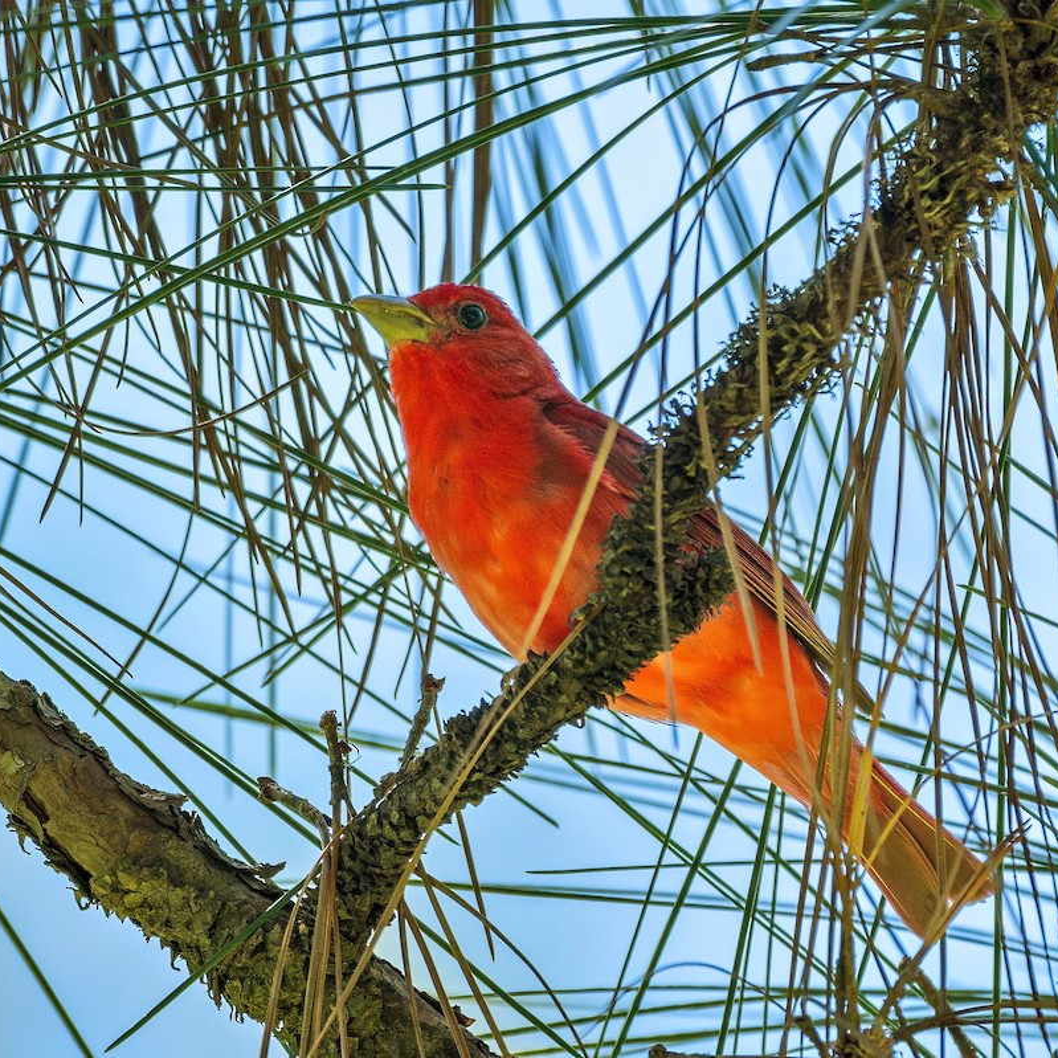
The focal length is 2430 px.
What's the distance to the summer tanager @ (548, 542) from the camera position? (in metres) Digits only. 0.469
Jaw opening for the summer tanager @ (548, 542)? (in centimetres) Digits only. 4.8
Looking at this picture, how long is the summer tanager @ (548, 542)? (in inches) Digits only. 6.7
